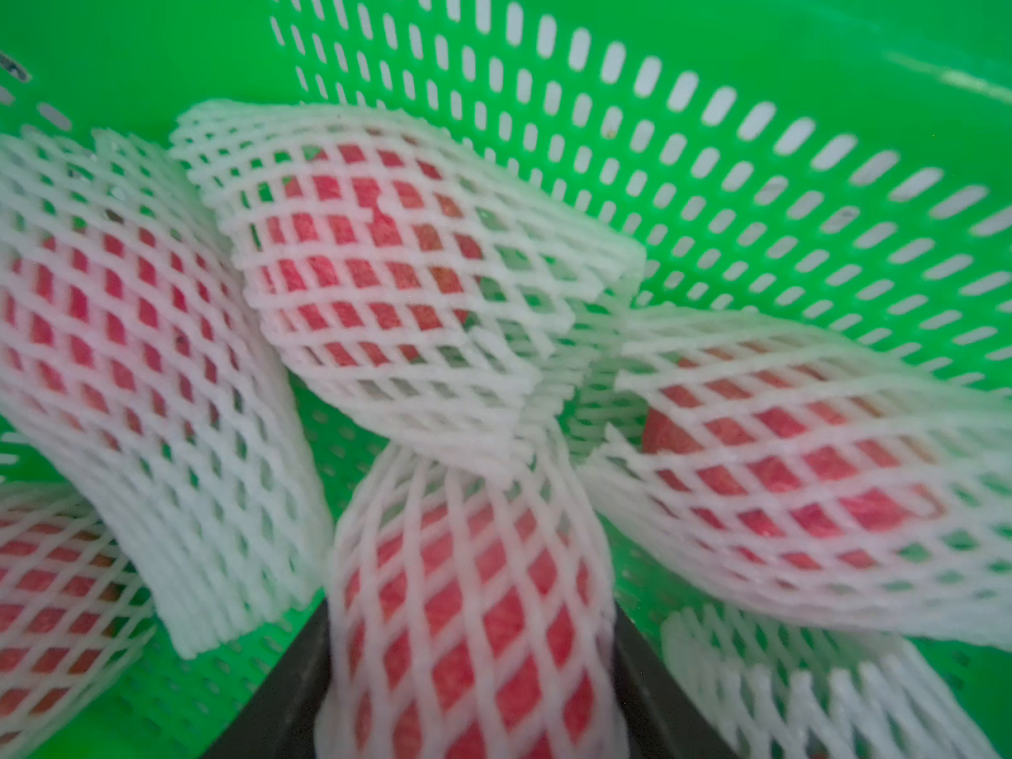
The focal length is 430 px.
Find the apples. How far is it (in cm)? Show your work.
Location: (380, 248)
Edge pixels: (305, 383), (444, 135)
Span in pixels = sqrt((444 - 305)^2 + (383 - 135)^2) = 284 px
True span ≈ 6.4 cm
Depth = focal length * true span / span in pixels = 430 * 6.4 / 284 = 9.7 cm
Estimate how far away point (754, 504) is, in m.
0.084
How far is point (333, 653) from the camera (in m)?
0.077
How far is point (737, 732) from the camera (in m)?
0.091
